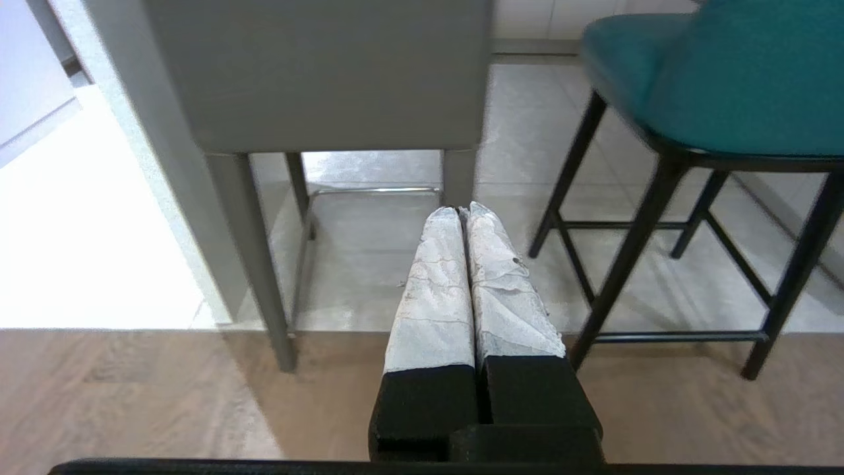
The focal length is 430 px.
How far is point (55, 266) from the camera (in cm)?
113.0
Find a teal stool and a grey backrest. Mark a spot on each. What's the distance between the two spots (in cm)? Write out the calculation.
Teal stool: at (719, 78), depth: about 47.9 cm
Grey backrest: at (306, 74), depth: about 48.8 cm
Offset in the image plane: about 46.8 cm
Depth offset = 48.8 - 47.9 = 0.9 cm
Distance = sqrt(offset in the image plane^2 + depth offset^2) = sqrt(46.8^2 + 0.9^2) = 46.8 cm
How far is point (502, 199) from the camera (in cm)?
138.0
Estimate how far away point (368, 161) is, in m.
1.543
